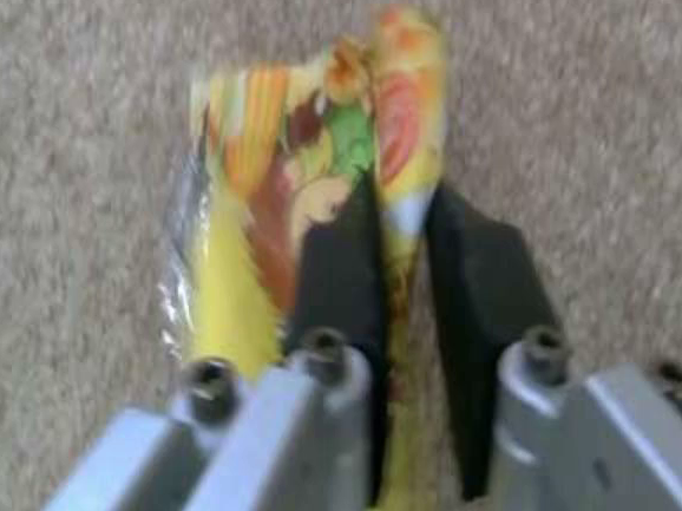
The surface at (325, 181) sits 128 millimeters from the camera.
The surface at (248, 248) appears at a camera distance of 132 millimeters.
The surface at (277, 229) appears at a camera distance of 130 millimeters.
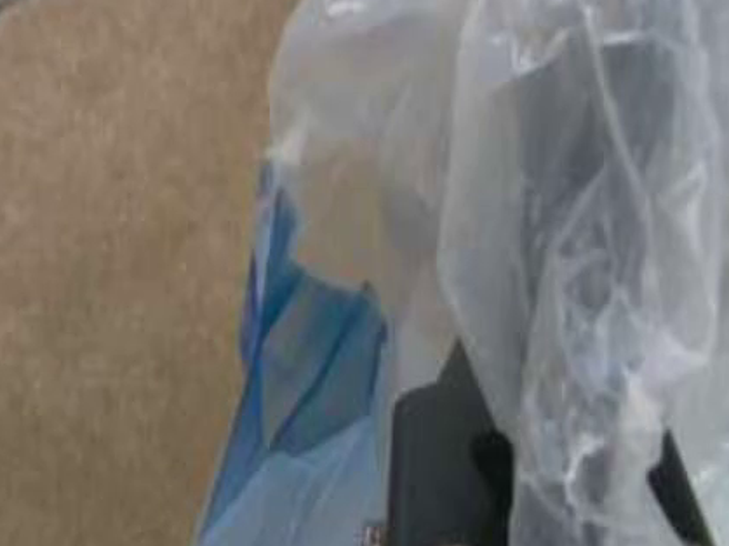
The surface at (206, 117) sits 614 millimeters from the camera.
The surface at (93, 506) appears at a camera distance of 466 millimeters.
The surface at (61, 501) appears at a camera distance of 464 millimeters.
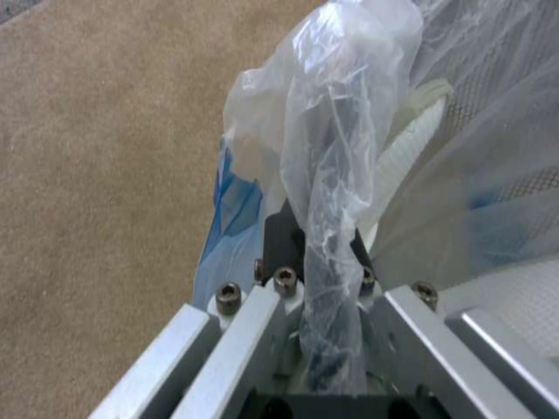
The surface at (503, 159) sits 183 millimeters from the camera.
The surface at (100, 337) appears at a camera distance of 351 millimeters.
The surface at (79, 219) appears at a camera distance of 387 millimeters.
